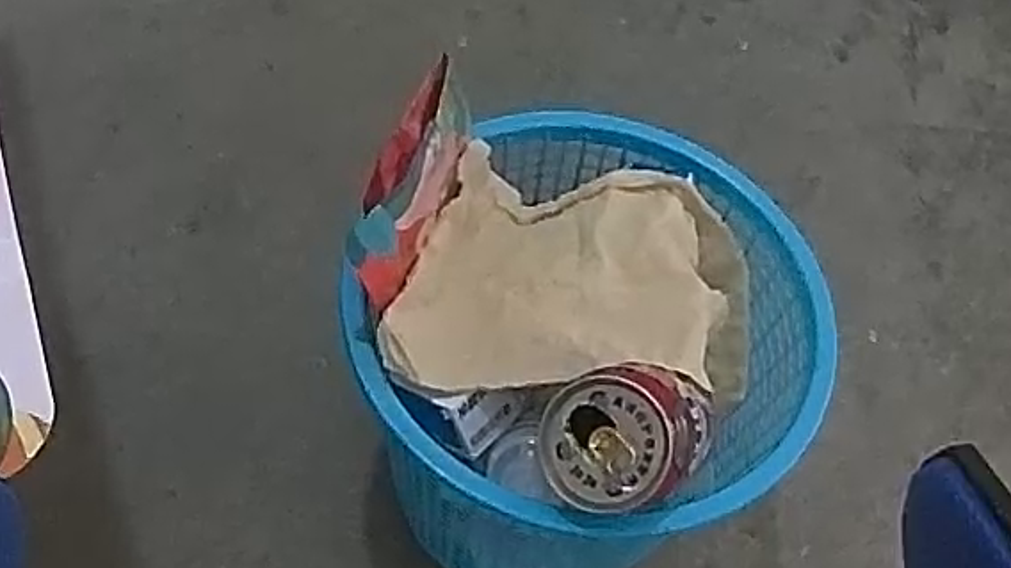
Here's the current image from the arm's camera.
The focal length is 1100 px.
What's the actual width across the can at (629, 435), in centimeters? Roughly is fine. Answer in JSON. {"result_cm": 8}
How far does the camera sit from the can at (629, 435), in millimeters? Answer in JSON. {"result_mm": 456}
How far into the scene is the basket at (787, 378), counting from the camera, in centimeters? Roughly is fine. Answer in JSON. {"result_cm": 55}
